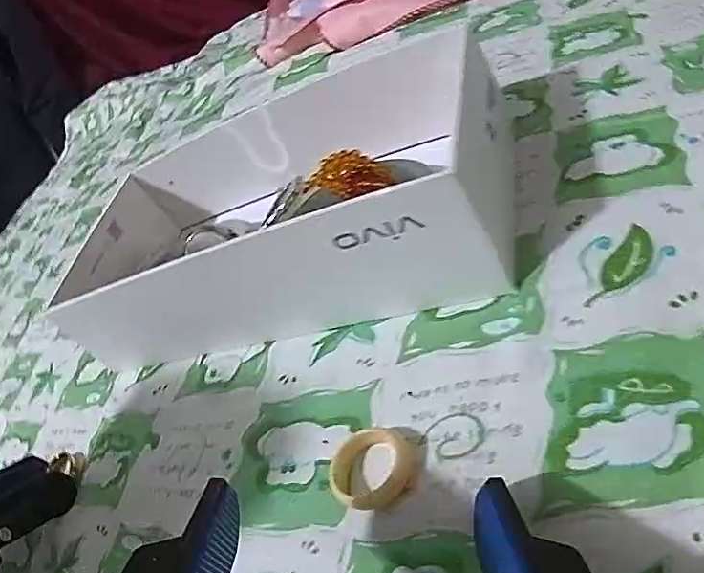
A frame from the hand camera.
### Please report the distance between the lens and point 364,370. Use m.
0.172 m

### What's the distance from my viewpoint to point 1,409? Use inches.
11.6 in

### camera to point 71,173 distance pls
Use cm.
57.3 cm

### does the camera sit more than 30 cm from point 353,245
No

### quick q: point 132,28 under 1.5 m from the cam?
Yes

